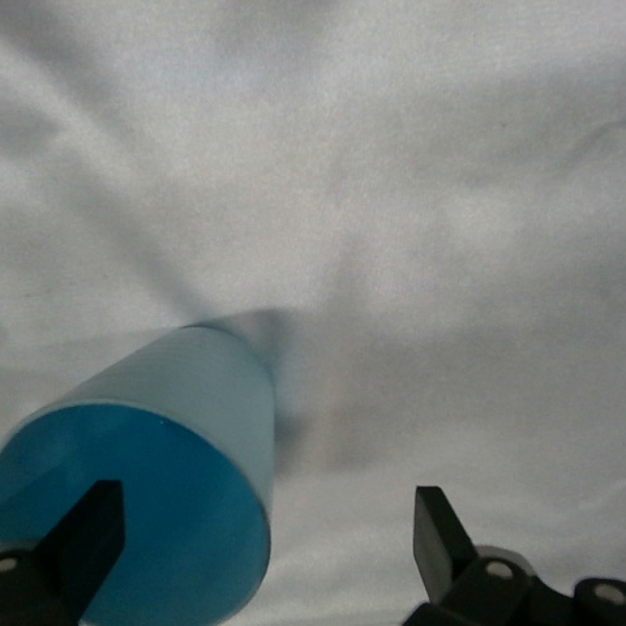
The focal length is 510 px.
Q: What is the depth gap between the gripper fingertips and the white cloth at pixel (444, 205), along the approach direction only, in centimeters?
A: 2.3
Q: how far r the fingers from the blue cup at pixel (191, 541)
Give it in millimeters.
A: 29
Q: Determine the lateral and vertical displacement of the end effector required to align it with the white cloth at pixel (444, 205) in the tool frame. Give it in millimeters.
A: 61 to the right, 101 up
